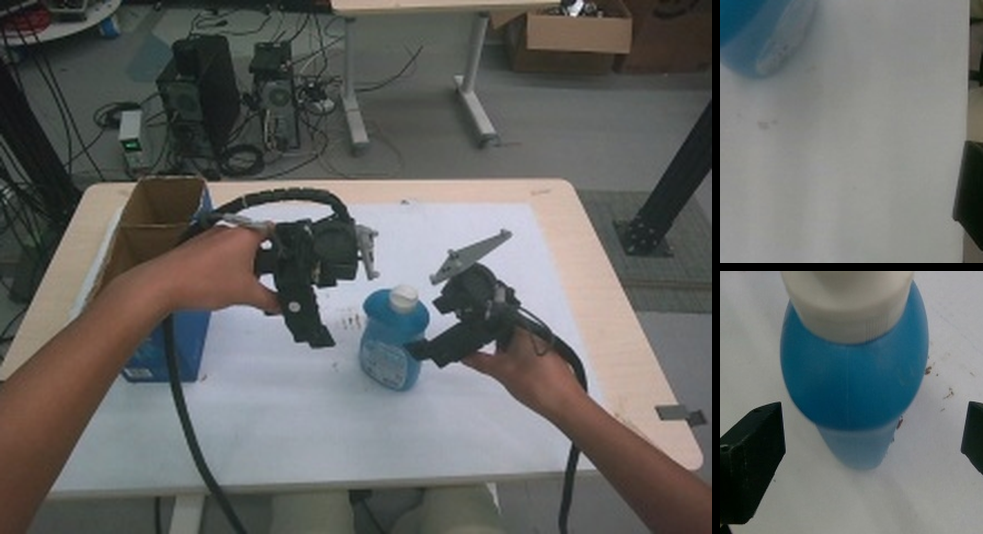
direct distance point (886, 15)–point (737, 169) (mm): 171
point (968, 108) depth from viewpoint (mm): 472
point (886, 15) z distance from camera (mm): 294
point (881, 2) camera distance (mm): 293
